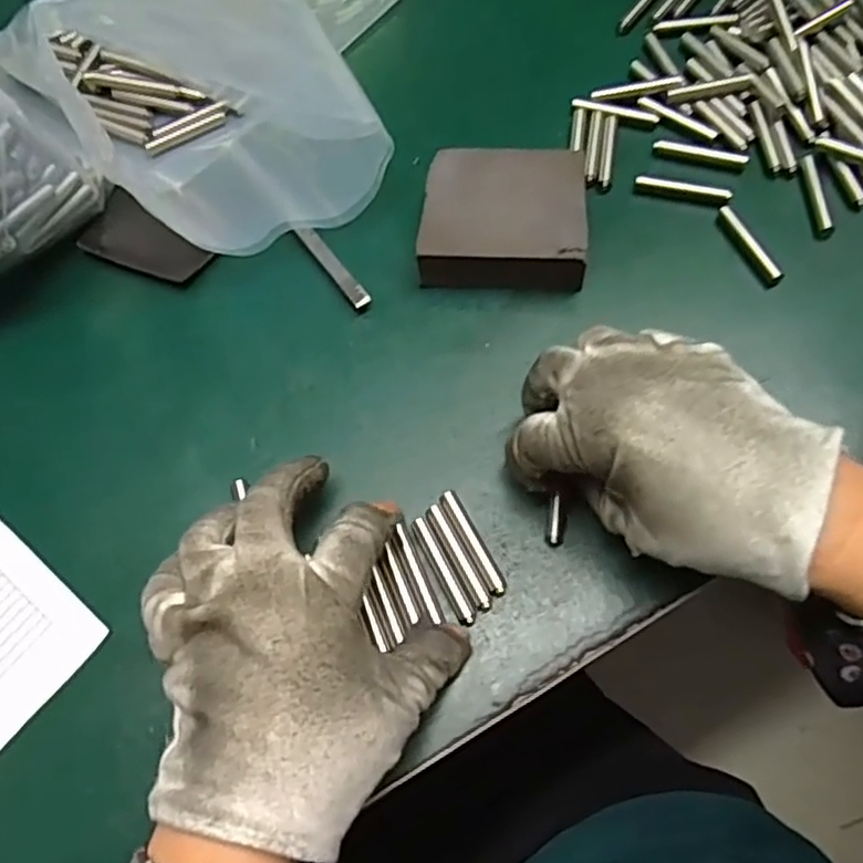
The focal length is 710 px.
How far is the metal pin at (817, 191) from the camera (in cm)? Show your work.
Edges: (806, 154), (826, 237)
Physical size: about 4.3 cm
Size in pixels = sqrt((826 - 806)^2 + (237 - 154)^2) = 85 px
Depth = focal length * physical size / size in pixels = 710 * 4.3 / 85 = 35.9 cm
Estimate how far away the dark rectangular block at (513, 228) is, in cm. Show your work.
Edges: (418, 228), (588, 228)
Physical size: about 8.6 cm
Size in pixels = 588 - 418 = 170 px
Depth = focal length * physical size / size in pixels = 710 * 8.6 / 170 = 35.9 cm
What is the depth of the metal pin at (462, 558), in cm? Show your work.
Edges: (430, 507), (488, 610)
Physical size: about 5.0 cm
Size in pixels = sqrt((488 - 430)^2 + (610 - 507)^2) = 118 px
Depth = focal length * physical size / size in pixels = 710 * 5.0 / 118 = 30.1 cm
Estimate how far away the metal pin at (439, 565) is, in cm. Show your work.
Edges: (416, 518), (471, 625)
Physical size: about 5.0 cm
Size in pixels = sqrt((471 - 416)^2 + (625 - 518)^2) = 120 px
Depth = focal length * physical size / size in pixels = 710 * 5.0 / 120 = 29.6 cm
